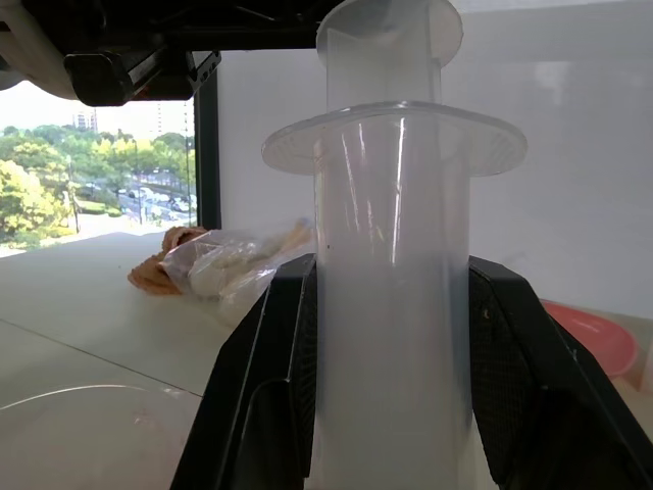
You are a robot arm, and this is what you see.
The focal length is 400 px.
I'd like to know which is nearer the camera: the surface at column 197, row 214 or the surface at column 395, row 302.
The surface at column 395, row 302
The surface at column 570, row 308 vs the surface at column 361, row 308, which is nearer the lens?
The surface at column 361, row 308
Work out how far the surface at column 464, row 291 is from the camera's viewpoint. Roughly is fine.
0.08m
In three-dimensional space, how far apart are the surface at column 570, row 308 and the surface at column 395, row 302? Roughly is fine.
0.44m
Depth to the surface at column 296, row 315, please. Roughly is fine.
0.07m
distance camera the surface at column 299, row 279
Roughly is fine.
0.08m
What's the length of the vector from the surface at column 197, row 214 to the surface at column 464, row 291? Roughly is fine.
0.88m
